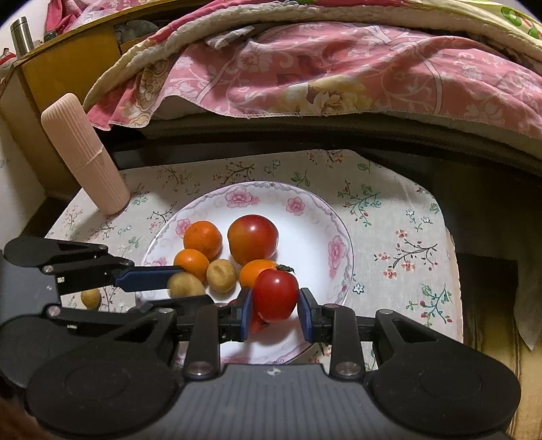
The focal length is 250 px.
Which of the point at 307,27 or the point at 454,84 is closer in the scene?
the point at 454,84

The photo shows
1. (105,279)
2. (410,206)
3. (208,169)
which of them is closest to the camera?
(105,279)

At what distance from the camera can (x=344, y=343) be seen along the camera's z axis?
0.229 feet

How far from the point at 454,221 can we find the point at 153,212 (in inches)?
14.99

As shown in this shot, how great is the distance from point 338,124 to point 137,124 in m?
0.247

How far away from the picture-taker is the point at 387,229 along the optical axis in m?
0.219

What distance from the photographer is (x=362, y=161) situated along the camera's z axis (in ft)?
0.754

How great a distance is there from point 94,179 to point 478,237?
20.35 inches

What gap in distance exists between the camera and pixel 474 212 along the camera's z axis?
0.782 ft

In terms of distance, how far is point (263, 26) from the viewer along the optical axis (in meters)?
0.196

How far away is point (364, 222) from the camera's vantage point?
231mm

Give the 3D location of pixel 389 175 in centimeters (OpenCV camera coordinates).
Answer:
(11.5, -5.9, 22.8)

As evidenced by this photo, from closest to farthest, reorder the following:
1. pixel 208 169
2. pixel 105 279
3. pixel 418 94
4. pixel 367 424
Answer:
pixel 367 424 → pixel 105 279 → pixel 418 94 → pixel 208 169

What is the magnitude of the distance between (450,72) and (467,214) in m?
0.171

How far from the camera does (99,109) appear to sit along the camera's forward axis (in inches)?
11.34

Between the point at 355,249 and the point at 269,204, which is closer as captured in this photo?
the point at 355,249

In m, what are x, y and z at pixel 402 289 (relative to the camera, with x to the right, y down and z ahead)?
(0.104, 0.044, 0.181)

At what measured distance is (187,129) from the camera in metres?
0.304

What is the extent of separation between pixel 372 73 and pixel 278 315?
20.3 cm

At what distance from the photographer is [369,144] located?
0.765ft

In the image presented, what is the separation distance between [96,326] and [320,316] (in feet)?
0.351

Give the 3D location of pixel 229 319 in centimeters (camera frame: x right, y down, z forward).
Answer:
(-1.9, 3.6, 10.2)
